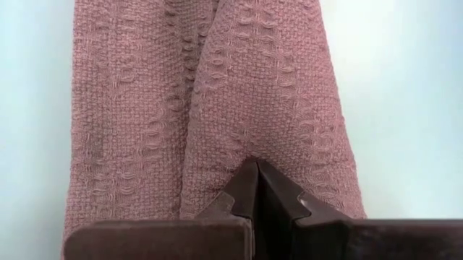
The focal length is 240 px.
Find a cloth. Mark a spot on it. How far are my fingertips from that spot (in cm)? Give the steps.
Where the fingertips would meet: at (255, 172), depth ~ 11.0 cm
Cloth: at (205, 89), depth ~ 10.7 cm
Ahead = object depth - fingertip depth = 10.7 - 11.0 = -0.3 cm
Right of the fingertips ~ -2.3 cm
Down from the fingertips ~ -3.9 cm
Distance = sqrt(ahead**2 + right**2 + down**2) = sqrt((-0.3)**2 + (-2.3)**2 + (-3.9)**2) = 4.5 cm
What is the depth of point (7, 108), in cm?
11.2
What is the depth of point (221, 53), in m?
0.107
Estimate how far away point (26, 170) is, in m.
0.110
